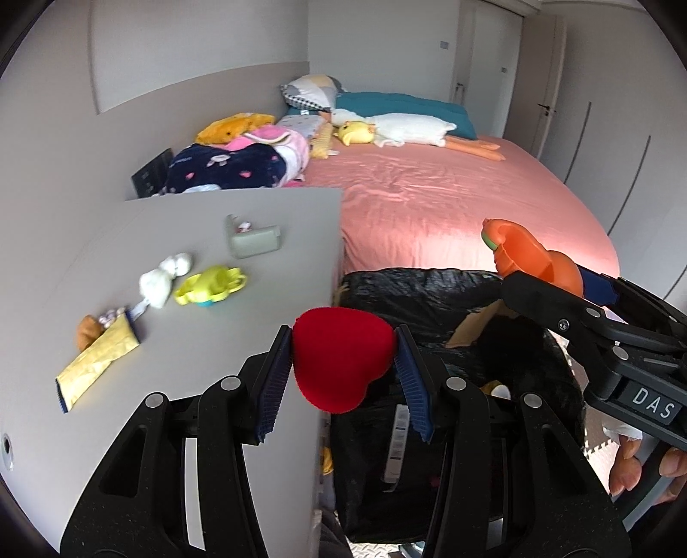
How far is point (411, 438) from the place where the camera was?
0.388 metres

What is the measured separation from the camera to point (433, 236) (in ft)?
2.725

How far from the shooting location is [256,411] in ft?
0.219

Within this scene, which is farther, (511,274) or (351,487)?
(351,487)

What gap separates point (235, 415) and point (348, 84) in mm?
2959

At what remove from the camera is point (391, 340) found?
0.108 metres

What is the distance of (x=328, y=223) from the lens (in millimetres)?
348

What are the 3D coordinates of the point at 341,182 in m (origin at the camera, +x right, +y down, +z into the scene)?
(-0.019, -0.362, 1.001)

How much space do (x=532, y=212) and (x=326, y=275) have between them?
3.637 ft

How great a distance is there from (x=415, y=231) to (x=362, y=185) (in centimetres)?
30.9

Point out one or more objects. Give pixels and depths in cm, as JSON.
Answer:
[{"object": "black-lined trash bin", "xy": [430, 292], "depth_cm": 42.0}, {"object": "orange toy", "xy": [533, 258], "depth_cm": 11.4}, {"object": "grey cabinet", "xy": [258, 206], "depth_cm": 37.4}]

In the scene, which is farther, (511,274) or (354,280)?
(354,280)

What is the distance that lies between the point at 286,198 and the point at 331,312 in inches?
12.51

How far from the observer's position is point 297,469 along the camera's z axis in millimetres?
151

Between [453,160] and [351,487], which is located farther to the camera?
[453,160]

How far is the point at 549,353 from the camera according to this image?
0.297m

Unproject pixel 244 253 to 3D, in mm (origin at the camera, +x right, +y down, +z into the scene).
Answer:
(-117, -24, 289)

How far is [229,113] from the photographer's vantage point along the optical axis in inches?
32.90
